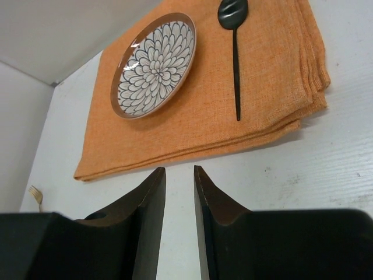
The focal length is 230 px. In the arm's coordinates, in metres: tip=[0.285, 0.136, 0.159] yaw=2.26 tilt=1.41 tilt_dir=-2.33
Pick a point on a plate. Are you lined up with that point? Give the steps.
Plate: pixel (153, 65)
Where the gripper would land if lowered straight down: (262, 206)
Error right in the image ~ -0.153 m
Error up in the image ~ 0.280 m
Image right, in the arm's axes = (cos(yaw), sin(yaw)) = (cos(2.26), sin(2.26)) = (-0.636, 0.772)
Image up, in the arm's axes = (-sin(yaw), cos(yaw)) = (-0.772, -0.636)
Move = error right * image right + error up * image up = -0.153 * (-0.636, 0.772) + 0.280 * (-0.772, -0.636) = (-0.119, -0.296) m
Goal = tip + move = (0.285, 0.136) + (-0.119, -0.296) = (0.166, -0.160) m
Length of the move = sqrt((-0.119)**2 + (-0.296)**2) = 0.319 m
Lined up (within 0.02 m)? 0.319 >= 0.02, so no
